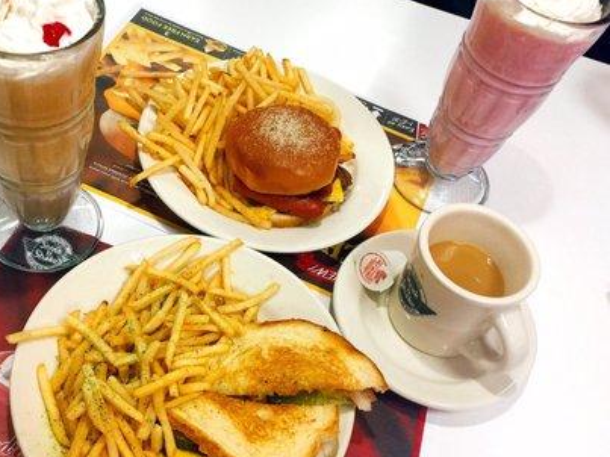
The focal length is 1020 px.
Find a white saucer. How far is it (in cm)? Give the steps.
Location: (417, 363)
Edges: (335, 288), (510, 395)
Apparent size = sqrt((510 - 335)**2 + (395 - 288)**2) = 205 px
Actual size ~ 13.8 cm
Depth = focal length * actual size / apparent size = 1020 * 13.8 / 205 = 68.7 cm
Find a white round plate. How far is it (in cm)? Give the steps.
Location: (303, 236)
Edges: (173, 209), (394, 167)
Apparent size = sqrt((394 - 173)**2 + (209 - 167)**2) = 225 px
Actual size ~ 16.6 cm
Depth = focal length * actual size / apparent size = 1020 * 16.6 / 225 = 75.3 cm
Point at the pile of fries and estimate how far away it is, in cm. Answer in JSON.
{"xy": [141, 369], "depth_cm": 61.6}
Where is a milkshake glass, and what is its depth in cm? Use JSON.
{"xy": [29, 105], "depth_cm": 60.2}
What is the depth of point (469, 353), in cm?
68.1
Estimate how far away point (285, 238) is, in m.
0.719
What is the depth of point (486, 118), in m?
0.763
